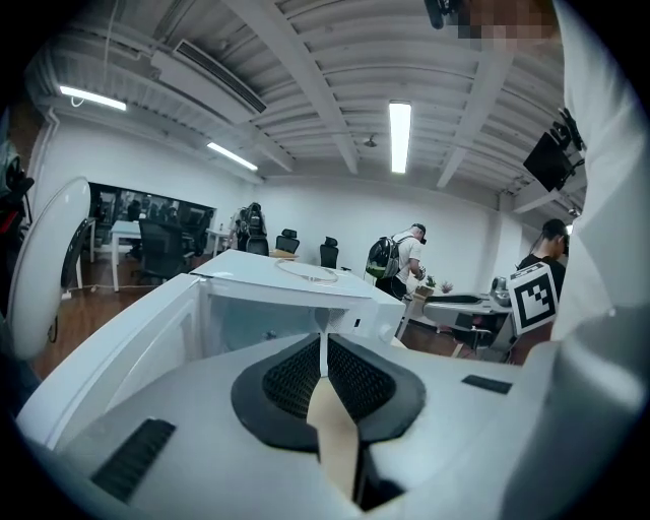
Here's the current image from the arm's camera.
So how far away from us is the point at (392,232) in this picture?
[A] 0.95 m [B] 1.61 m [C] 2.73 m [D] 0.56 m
C

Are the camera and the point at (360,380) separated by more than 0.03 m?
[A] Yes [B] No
A

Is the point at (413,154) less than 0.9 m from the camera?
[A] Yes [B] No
B

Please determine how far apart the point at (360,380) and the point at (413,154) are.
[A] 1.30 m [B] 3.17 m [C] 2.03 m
B

